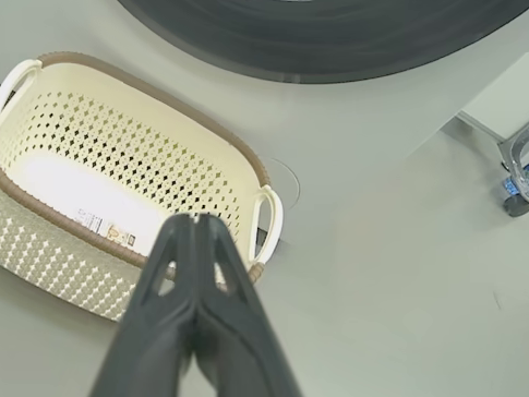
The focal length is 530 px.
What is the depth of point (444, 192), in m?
1.20
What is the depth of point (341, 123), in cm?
61.0
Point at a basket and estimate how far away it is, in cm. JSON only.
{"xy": [108, 158], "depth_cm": 68.0}
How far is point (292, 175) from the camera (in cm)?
67.6
